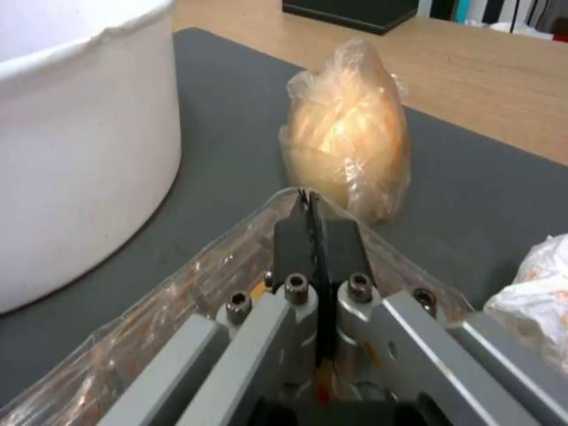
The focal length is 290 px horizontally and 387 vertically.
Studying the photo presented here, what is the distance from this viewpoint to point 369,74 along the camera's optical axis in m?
0.18

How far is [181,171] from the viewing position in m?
0.23

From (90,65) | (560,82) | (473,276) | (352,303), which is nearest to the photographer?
(352,303)

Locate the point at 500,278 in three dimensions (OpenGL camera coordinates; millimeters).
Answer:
(121, -29, -157)

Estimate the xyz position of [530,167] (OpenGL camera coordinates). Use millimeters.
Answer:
(188, 24, -215)

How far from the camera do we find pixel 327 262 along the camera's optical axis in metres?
0.11

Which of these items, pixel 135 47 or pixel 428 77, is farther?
pixel 428 77

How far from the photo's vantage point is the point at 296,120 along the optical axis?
0.616 feet

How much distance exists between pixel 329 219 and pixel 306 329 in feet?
0.15

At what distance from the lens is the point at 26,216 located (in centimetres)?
12.9

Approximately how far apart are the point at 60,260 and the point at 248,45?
339 millimetres

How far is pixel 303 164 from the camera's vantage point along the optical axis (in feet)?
0.59

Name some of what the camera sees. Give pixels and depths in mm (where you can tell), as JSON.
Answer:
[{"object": "knotted bag", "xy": [345, 147], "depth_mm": 169}, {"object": "clear plastic tray", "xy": [177, 307]}, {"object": "tissue", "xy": [532, 295], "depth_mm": 113}]

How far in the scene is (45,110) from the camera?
0.375ft

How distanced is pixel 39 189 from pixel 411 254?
19.1 cm

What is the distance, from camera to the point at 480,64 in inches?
13.43

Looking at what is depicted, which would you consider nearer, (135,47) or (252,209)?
(135,47)

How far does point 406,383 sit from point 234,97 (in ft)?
0.91
